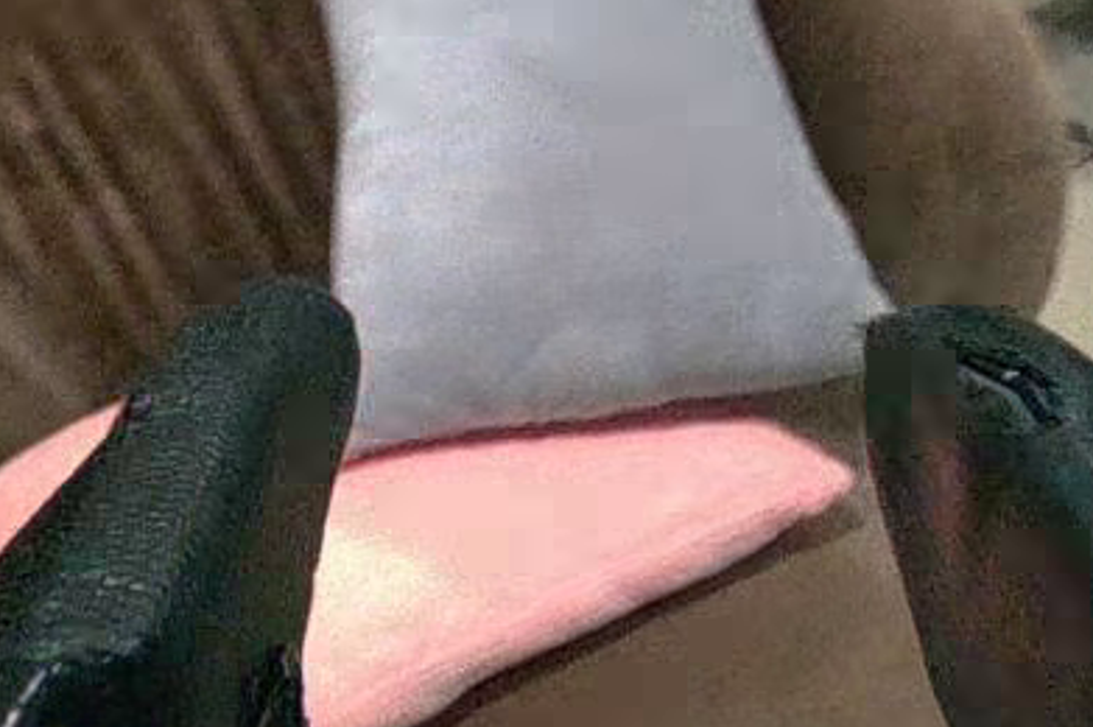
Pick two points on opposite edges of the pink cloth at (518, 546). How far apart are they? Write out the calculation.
Physical size ≈ 10.0 cm
Endpoints: (464, 442), (566, 638)
Apparent size = √((566 − 464)² + (638 − 442)²) = 221 px
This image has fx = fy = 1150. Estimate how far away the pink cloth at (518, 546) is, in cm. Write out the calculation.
Depth = focal length × physical size / apparent size = 1150 × 10.0 / 221 = 52.0 cm
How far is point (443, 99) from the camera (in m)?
0.543
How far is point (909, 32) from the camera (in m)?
0.631
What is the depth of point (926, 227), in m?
0.652
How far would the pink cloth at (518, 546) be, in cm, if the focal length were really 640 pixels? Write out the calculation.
Depth = focal length × physical size / apparent size = 640 × 10.0 / 221 = 29.0 cm
